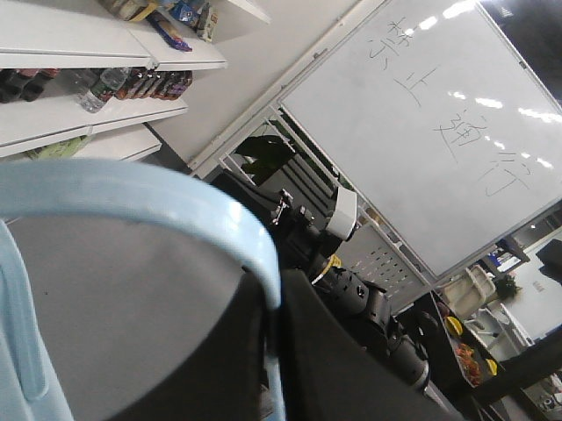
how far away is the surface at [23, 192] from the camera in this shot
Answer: 8.2 centimetres
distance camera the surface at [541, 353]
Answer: 146.3 centimetres
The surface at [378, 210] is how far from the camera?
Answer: 208.4 centimetres
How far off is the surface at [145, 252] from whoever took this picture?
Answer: 188.2 centimetres
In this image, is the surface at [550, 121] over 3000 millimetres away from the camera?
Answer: no
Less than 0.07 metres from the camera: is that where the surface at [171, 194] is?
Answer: no
